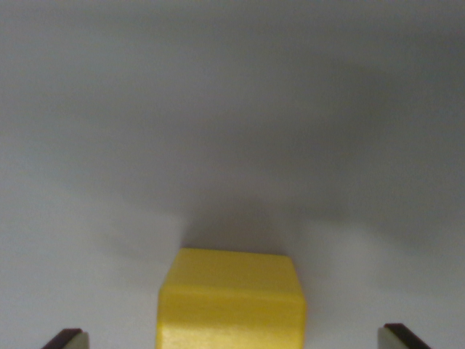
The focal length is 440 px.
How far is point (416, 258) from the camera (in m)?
0.169
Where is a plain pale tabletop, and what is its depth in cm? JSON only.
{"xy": [232, 87], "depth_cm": 16.2}
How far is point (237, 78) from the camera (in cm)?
16.1
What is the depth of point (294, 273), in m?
0.152
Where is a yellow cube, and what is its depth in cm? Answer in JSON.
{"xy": [231, 301], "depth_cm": 12.9}
